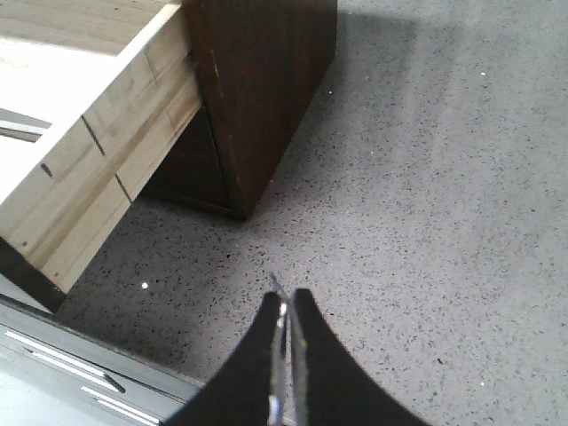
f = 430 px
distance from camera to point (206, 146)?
29.3 cm or so.
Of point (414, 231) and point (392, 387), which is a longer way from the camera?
Point (414, 231) lies farther out.
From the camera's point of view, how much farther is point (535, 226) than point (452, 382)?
It's 6.6 cm farther away.
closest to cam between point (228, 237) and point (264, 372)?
Closer: point (264, 372)
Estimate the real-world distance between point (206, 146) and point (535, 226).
Around 25.1 cm, point to point.
